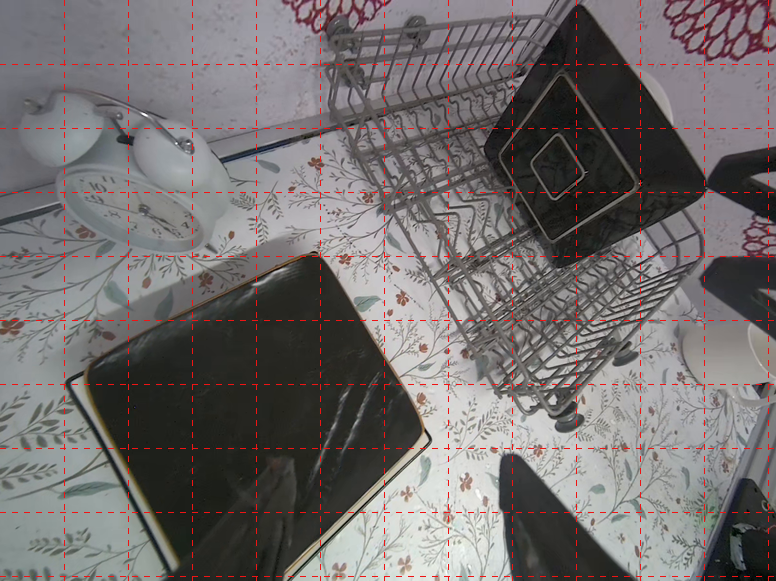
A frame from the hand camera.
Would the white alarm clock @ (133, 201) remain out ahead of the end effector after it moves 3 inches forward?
Yes
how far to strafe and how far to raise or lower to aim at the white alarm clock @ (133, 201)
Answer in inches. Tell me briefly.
8.4 inches left and 1.1 inches up should do it.
